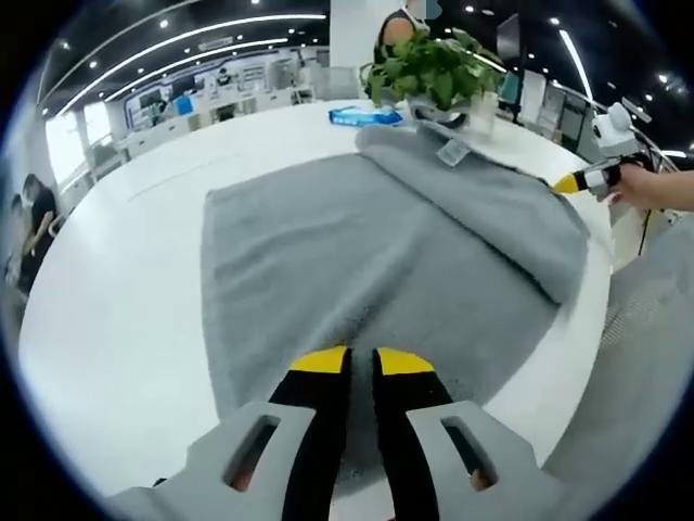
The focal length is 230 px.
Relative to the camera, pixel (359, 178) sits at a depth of 10 in.
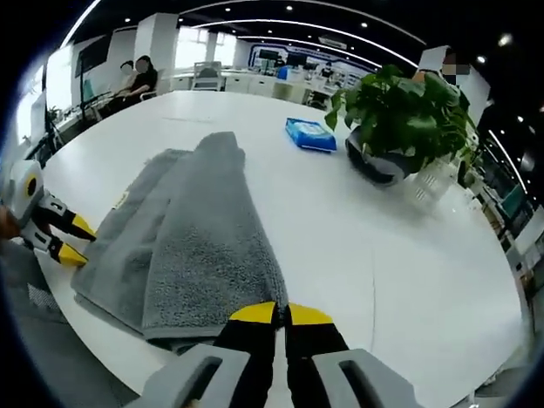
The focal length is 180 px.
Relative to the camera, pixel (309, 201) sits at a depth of 12 in.
